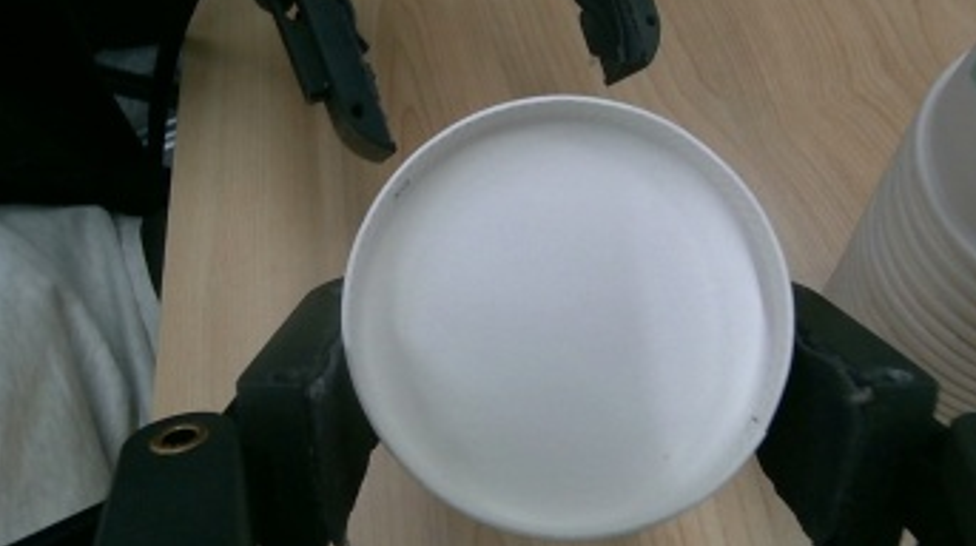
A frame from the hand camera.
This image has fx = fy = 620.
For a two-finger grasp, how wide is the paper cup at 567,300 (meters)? Around 0.055 m, I'd say.
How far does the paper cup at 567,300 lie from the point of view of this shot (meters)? It's roughly 0.079 m from the lens.
